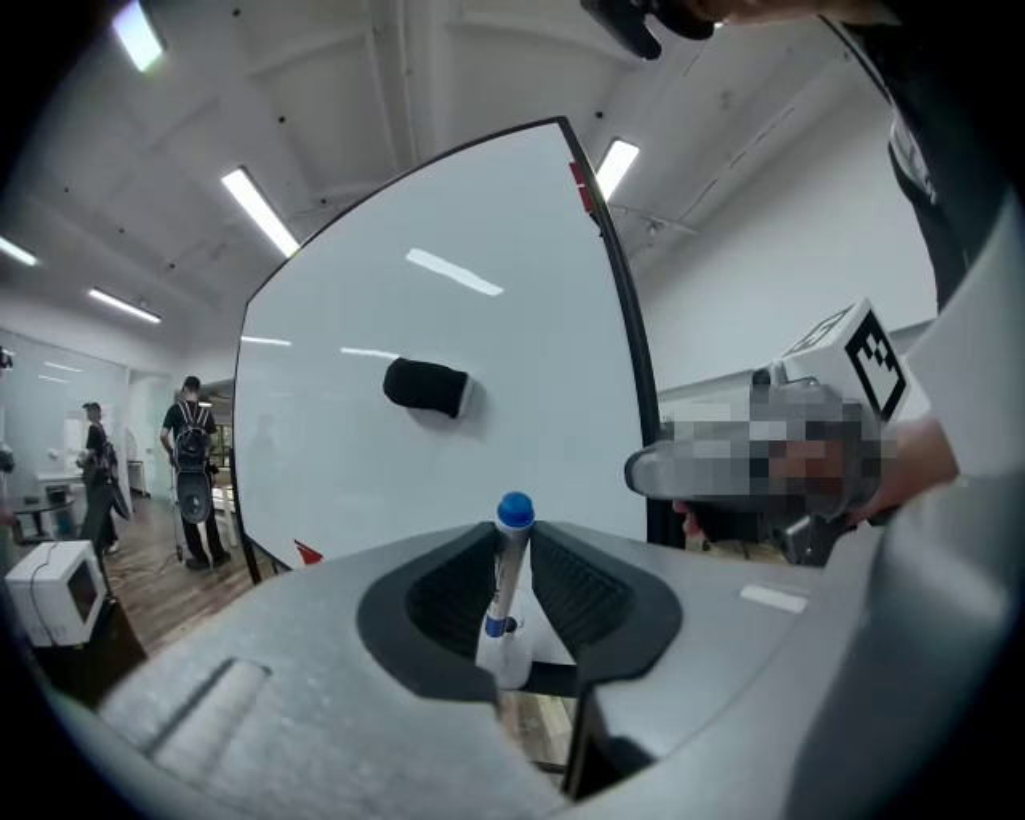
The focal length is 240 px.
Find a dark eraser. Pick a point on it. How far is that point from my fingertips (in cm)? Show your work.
Where the fingertips would meet: at (529, 517), depth ~ 11.0 cm
Dark eraser: at (425, 385), depth ~ 27.3 cm
Forward = object depth - fingertip depth = 27.3 - 11.0 = 16.3 cm
Right of the fingertips ~ -11.1 cm
Down from the fingertips ~ -7.9 cm
Distance = sqrt(forward**2 + right**2 + down**2) = sqrt(16.3**2 + (-11.1)**2 + (-7.9)**2) = 21.2 cm
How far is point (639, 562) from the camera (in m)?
0.06
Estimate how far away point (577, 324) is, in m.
0.26
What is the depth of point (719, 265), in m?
2.03
